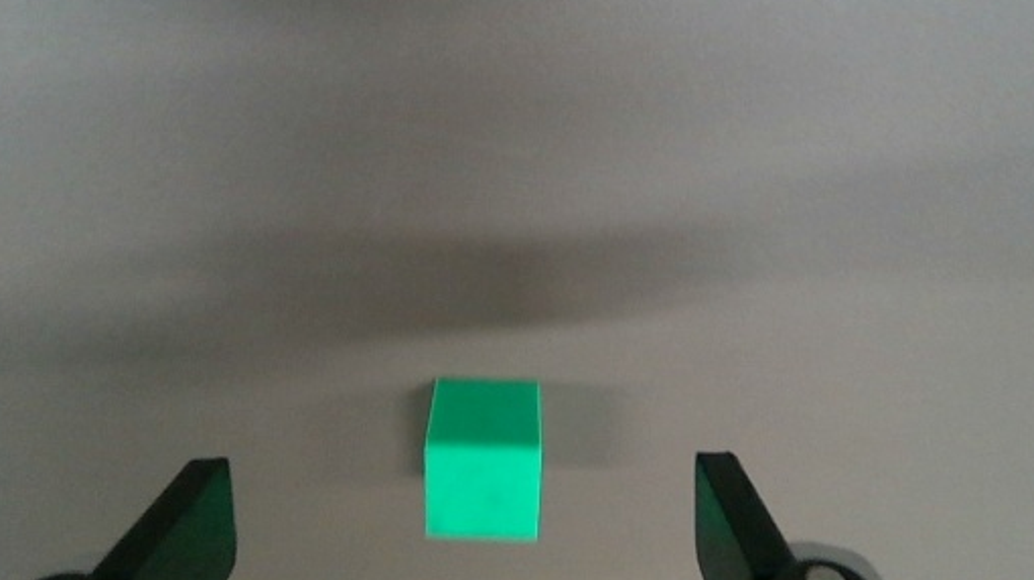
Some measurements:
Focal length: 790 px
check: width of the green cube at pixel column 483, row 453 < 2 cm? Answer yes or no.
No

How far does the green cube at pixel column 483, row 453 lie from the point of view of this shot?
23.1 cm

